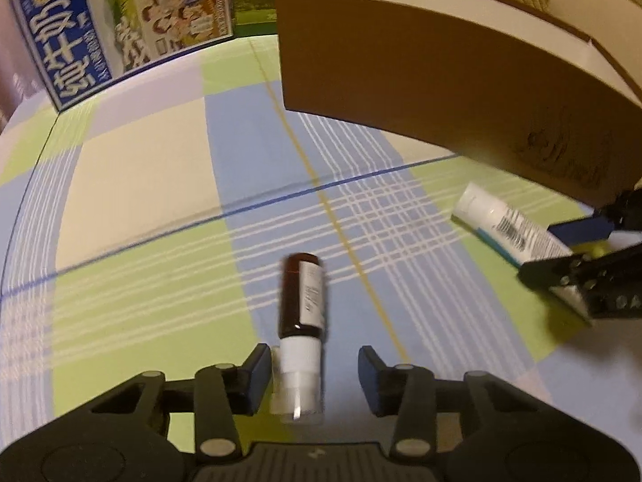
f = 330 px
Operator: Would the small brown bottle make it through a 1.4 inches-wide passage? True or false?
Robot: True.
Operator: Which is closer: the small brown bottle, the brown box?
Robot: small brown bottle
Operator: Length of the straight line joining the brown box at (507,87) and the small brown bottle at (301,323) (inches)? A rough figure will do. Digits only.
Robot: 9
